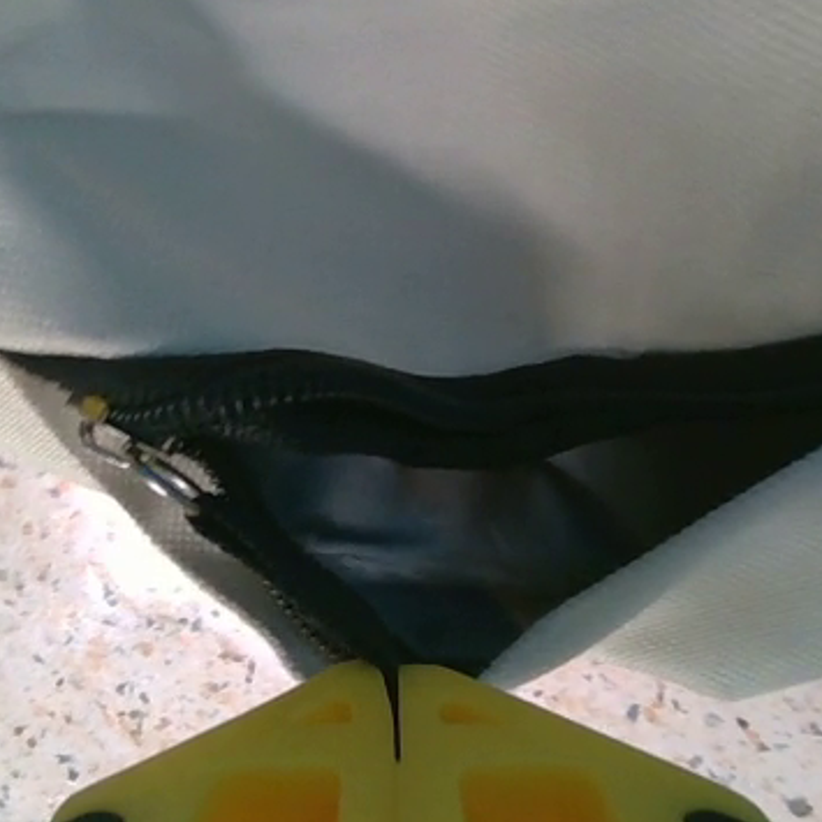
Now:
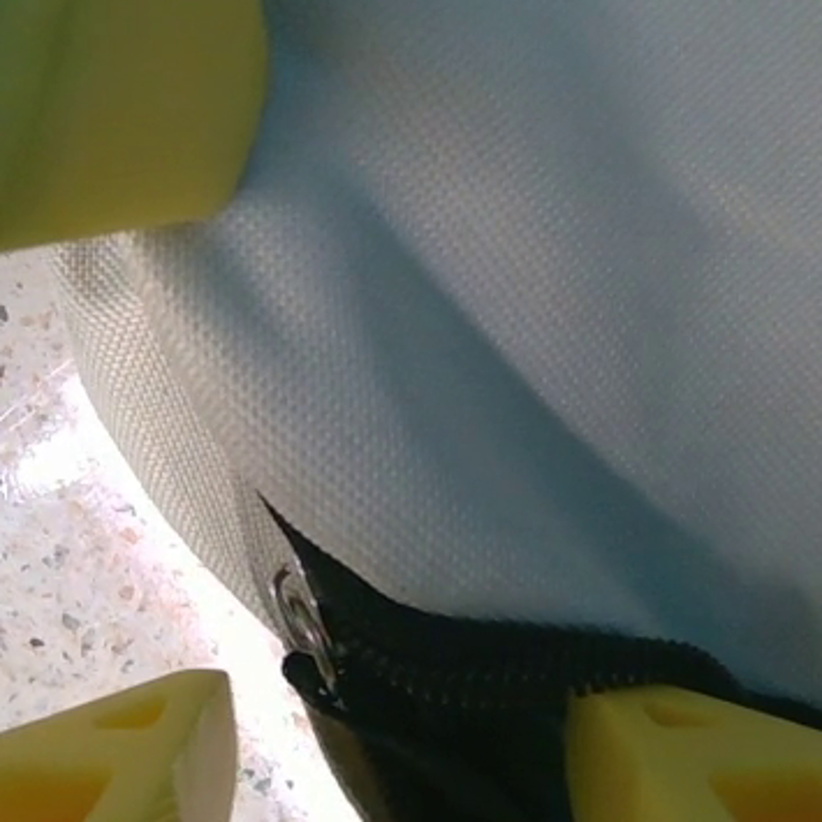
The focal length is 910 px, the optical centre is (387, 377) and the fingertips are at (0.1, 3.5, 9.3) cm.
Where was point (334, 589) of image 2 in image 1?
[85, 386]
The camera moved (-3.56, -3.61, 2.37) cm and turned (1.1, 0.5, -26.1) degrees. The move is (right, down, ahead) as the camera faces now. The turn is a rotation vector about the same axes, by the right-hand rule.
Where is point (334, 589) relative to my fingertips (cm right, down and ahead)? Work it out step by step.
In image 1: (85, 386)
Lens distortion: small
Without the rotation = (85, 386) rotated by (-1.1, -0.5, 26.1) degrees = (100, 267)
Shift in y = 267 - 589 = -322 px
Pixels from centre = 267 - 377 = -110 px
Depth = (focal length · move down - pixels from centre · move ahead) / shift = (910 · (-3.61) - (-110) · 2.37) / (-322) = (-3285.1 - (-260.7)) / (-322) = -3024.4 / (-322) = 9.4 cm
Right of the camera = (x - centre x) · depth / focal length = (334 - 387) · 9.4 / 910 = -0.5 cm
Down from the camera = (y - centre y) · depth / focal length = (589 - 377) · 9.4 / 910 = 2.2 cm
Offset = (right, down, depth) - fingertips = (-0.5, 2.2, 9.4) - (0.1, 3.5, 9.3) = (-0.6, -1.3, 0.1) cm
Between the fingers? maybe
